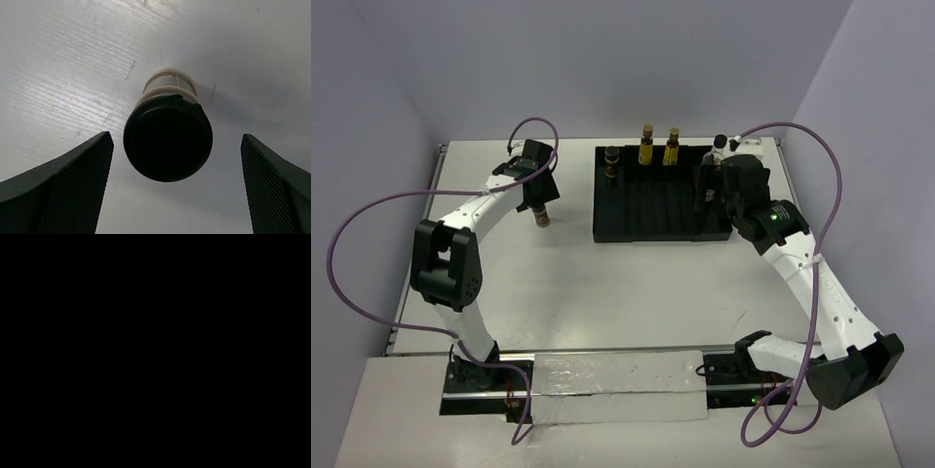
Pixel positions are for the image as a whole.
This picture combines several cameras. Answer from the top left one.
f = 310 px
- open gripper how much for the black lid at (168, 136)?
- 4.0 cm or so.
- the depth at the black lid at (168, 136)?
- 13.9 cm or so.
